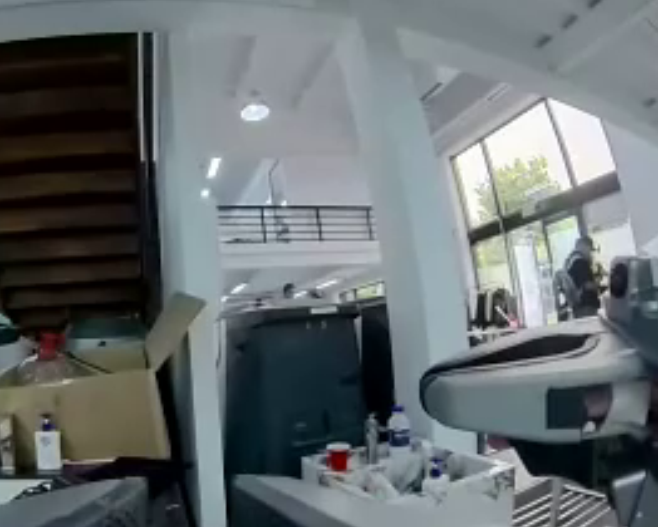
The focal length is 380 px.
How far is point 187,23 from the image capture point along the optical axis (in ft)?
5.104

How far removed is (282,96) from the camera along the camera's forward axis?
2.851 meters

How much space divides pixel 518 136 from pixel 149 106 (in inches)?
228.98

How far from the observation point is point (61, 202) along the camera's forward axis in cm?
211.8

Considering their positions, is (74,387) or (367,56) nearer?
(74,387)

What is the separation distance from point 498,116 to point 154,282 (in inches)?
228.23

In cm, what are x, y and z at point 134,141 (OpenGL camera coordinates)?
(-112.5, 77.1, -203.1)

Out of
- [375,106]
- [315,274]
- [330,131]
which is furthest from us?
[315,274]

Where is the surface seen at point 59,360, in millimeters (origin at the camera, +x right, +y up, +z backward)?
(-1038, -383, -1192)

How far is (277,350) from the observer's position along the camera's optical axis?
4.907 feet

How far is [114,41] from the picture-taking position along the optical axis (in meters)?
1.625

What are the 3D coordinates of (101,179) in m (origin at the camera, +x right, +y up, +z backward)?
(-1.416, 0.580, -2.106)

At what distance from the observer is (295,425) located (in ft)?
4.782

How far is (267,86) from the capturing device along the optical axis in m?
2.688

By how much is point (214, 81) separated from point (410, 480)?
103.36 inches

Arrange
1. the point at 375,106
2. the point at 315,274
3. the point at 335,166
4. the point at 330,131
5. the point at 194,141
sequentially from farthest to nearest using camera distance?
the point at 315,274, the point at 335,166, the point at 330,131, the point at 375,106, the point at 194,141

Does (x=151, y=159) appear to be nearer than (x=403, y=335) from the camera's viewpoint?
No

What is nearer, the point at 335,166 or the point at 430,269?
the point at 430,269

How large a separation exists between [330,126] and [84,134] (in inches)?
86.24

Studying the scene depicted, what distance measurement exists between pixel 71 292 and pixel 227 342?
76.88 inches

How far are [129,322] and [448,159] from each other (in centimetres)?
646.1

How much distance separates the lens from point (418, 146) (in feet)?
5.564

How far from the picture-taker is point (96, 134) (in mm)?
1934
